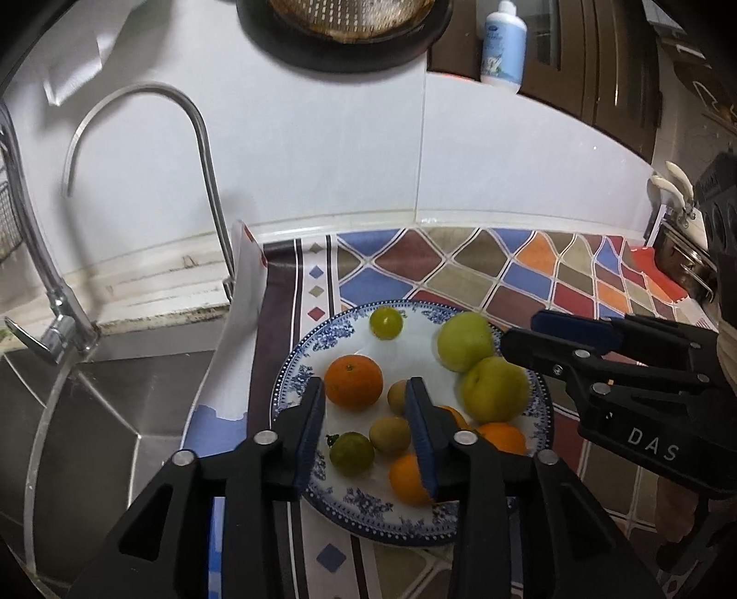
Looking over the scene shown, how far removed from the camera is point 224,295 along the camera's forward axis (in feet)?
1.046

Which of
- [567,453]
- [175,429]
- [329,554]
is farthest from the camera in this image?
[175,429]

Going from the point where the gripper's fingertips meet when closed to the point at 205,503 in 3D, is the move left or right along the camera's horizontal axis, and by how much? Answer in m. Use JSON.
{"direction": "left", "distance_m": 0.044}

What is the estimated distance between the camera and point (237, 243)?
0.820 ft

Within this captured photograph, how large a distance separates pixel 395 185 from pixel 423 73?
152 mm

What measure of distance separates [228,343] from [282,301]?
0.095m

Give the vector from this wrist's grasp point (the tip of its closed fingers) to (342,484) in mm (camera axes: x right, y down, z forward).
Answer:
(-14, 72, 23)

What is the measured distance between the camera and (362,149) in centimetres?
29.0

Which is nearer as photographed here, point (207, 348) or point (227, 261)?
point (227, 261)

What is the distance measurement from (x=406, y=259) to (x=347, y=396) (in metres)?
0.222

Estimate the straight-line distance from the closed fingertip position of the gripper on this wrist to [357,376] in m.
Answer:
0.060

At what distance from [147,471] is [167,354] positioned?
25.1 cm

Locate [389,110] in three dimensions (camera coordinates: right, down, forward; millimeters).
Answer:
(28, -231, 263)

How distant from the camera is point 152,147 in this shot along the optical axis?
0.719 ft

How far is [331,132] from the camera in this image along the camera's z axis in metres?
0.270

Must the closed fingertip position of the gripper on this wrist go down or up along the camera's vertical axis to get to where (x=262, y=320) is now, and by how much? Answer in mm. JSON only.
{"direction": "up", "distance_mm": 28}

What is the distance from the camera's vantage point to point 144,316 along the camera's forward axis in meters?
0.291

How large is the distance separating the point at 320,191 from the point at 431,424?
30.3 cm

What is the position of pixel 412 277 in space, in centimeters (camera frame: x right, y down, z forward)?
(5.7, -4.3, 34.1)

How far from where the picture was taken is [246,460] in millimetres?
67

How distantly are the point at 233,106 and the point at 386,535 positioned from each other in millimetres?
396

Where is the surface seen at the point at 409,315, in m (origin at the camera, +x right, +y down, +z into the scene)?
(0.043, 0.003, 0.274)

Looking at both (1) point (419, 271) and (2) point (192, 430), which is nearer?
(2) point (192, 430)

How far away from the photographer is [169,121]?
0.681 feet

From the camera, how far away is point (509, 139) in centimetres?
30.2

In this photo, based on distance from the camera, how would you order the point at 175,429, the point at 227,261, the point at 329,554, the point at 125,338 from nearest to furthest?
the point at 329,554 → the point at 227,261 → the point at 125,338 → the point at 175,429

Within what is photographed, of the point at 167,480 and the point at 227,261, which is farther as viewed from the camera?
the point at 227,261
